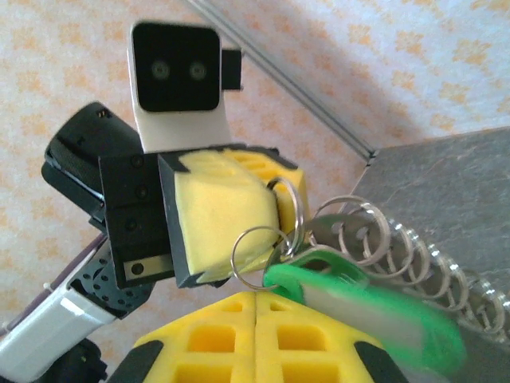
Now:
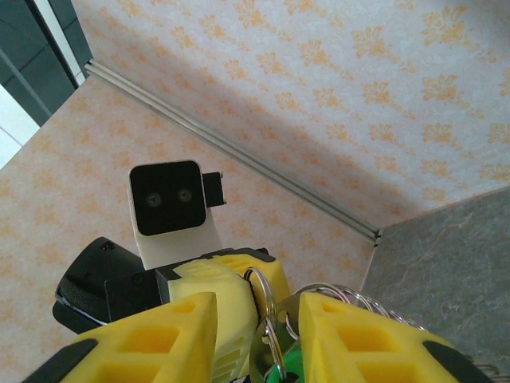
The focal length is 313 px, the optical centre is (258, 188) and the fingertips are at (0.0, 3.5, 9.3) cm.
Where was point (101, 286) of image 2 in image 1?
[95, 159]
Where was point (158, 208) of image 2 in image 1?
[165, 82]
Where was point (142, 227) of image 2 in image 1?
[143, 100]
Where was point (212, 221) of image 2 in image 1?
[223, 108]
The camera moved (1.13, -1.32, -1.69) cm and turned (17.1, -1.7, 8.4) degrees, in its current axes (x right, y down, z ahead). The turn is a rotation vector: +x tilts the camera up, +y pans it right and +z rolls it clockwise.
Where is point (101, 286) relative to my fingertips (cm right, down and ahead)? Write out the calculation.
Same point in image 1: (95, 159)
Lens distortion: small, but the point shifts too little to triangulate reliably
Depth ≈ 23.6 cm
Right of the camera ≈ -12.0 cm
Down from the camera ≈ 7.5 cm
From the fingertips = (right, down, depth) - fingertips = (-12.0, 7.5, 23.6) - (0.0, 3.5, 9.3) = (-12.0, 4.0, 14.3) cm
Would closing now pinch that exact spot? no
